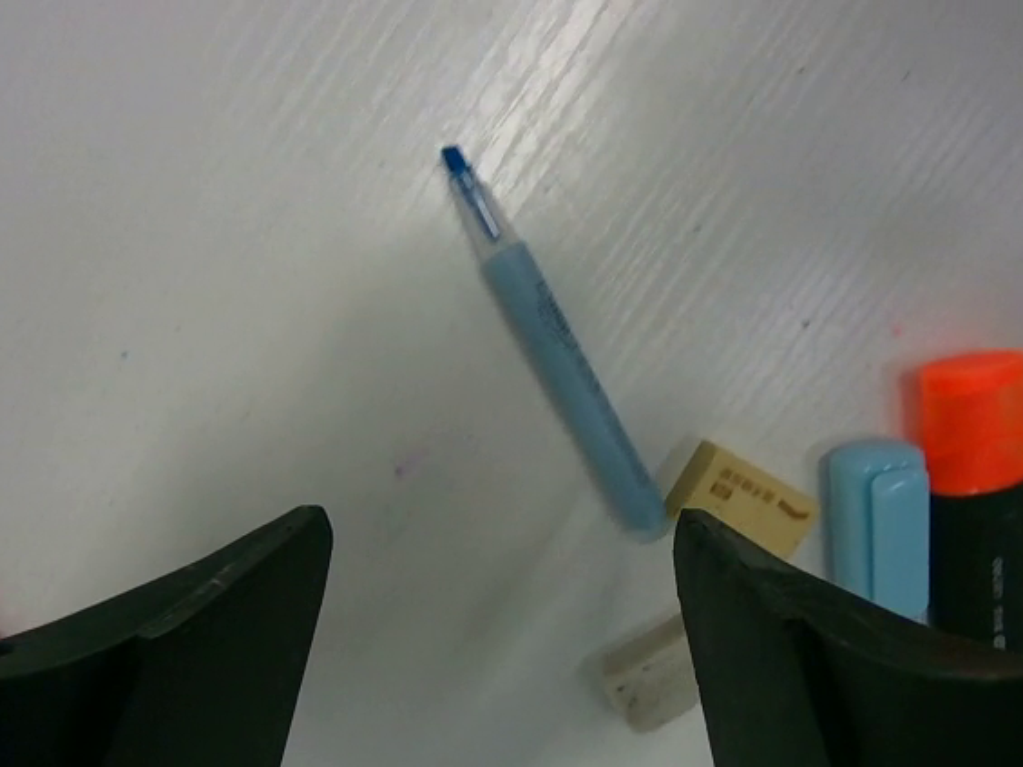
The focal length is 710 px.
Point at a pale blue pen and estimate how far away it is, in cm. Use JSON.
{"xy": [511, 272], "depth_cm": 16.5}
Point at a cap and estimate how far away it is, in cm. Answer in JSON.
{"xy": [975, 397], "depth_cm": 17.0}
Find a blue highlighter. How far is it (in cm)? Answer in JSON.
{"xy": [877, 478], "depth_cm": 17.3}
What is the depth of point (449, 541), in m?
0.181
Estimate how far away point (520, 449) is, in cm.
17.7
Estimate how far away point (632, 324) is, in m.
0.172
